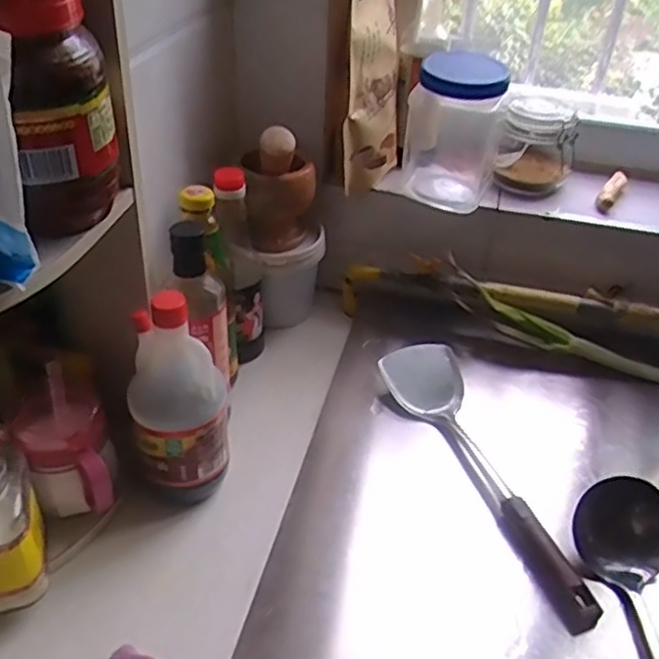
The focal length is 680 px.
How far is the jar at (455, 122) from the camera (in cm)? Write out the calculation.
Edges: (467, 50), (439, 209)
Actual size ≈ 19.7 cm
Size in the image = √((467 - 439)² + (209 - 50)²) = 161 px
Depth = focal length · actual size / size in the image = 680 · 19.7 / 161 = 83.2 cm
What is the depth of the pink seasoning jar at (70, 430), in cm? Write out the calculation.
Edges: (50, 361), (101, 512)
Actual size ≈ 14.4 cm
Size in the image = √((101 - 50)² + (512 - 361)²) = 159 px
Depth = focal length · actual size / size in the image = 680 · 14.4 / 159 = 61.6 cm
